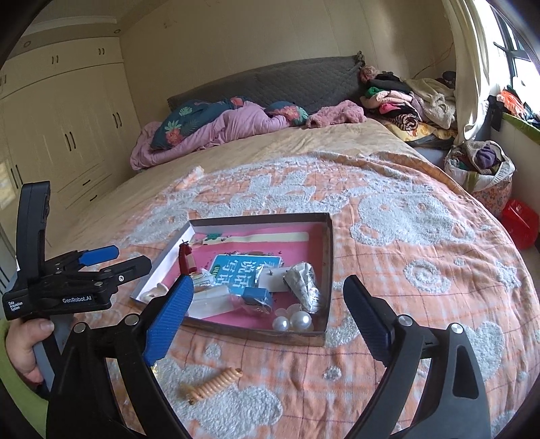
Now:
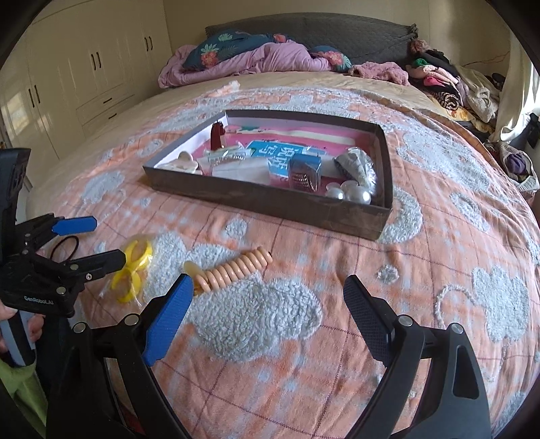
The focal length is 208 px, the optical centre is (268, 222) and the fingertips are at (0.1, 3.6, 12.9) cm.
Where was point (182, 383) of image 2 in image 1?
out of view
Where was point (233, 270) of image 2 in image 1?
[215, 386]
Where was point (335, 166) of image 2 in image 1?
[284, 284]
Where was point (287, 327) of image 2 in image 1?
[259, 418]
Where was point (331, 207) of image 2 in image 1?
[278, 336]
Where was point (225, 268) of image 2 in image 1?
[209, 385]
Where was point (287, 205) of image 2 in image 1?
[245, 334]
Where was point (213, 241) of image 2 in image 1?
[198, 363]
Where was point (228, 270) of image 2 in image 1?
[212, 386]
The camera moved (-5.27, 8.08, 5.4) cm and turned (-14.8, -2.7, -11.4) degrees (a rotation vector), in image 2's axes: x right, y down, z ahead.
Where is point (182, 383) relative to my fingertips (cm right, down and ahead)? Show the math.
Same point in image 1: out of view, so can't triangulate
Depth: about 11.1 cm
Right of the camera: about -6.5 cm
Down from the camera: about 12.1 cm
From the fingertips = (right, down, depth) - fingertips = (-6.5, 12.1, 11.1) - (0.1, 3.6, 12.9) = (-6.6, 8.5, -1.8) cm
Between the fingers? no
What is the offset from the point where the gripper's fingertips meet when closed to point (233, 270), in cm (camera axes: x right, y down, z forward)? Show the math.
Same point in image 1: (215, 386)
Lens distortion: too large to triangulate
Depth: about 16.3 cm
Right of the camera: about -2.8 cm
Down from the camera: about 4.0 cm
From the fingertips = (right, down, depth) - fingertips = (-2.8, 4.0, 16.3) - (0.1, 3.6, 12.9) = (-2.9, 0.4, 3.4) cm
Between the fingers? no
